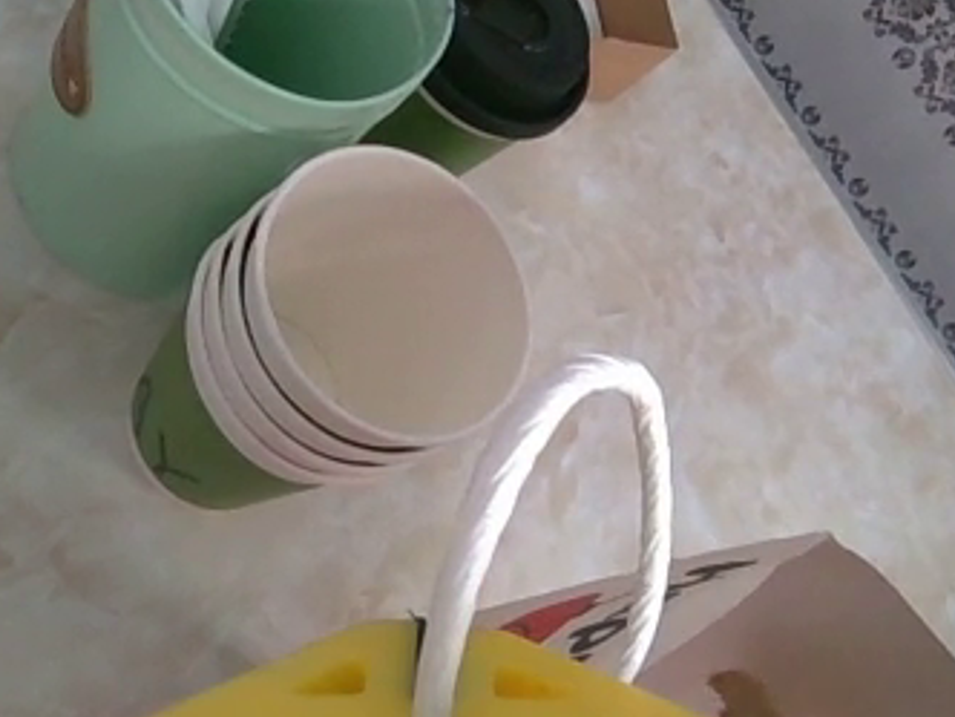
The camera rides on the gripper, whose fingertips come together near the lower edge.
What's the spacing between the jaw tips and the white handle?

0.019 meters

